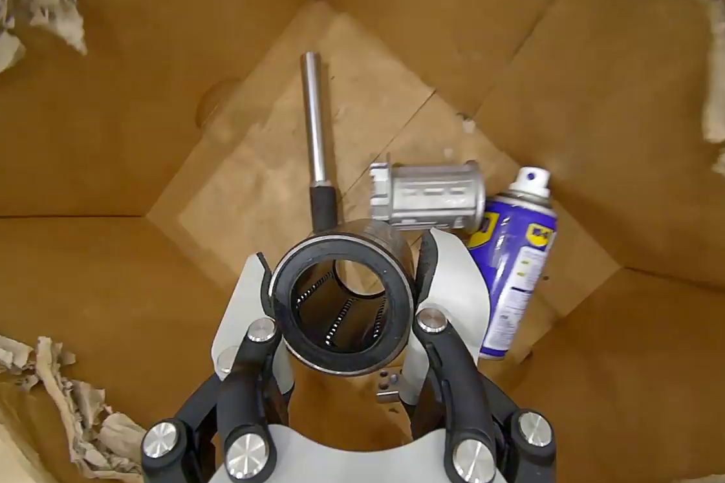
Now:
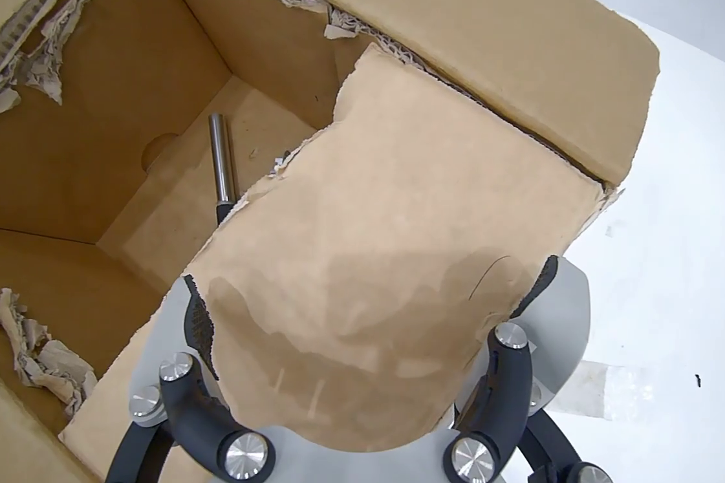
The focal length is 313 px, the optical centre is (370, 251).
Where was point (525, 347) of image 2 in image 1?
moved
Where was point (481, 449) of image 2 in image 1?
on the gripper
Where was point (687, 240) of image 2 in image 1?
out of view
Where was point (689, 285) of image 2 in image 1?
out of view
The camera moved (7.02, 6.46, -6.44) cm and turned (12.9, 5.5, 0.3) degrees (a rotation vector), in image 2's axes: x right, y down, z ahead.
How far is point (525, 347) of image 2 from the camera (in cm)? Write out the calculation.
Same point in image 1: it moved, so can't triangulate
Depth ~ 7.3 cm
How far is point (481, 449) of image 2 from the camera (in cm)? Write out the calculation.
Same point in image 1: it moves with the camera, so can't triangulate
Depth ~ 6.1 cm
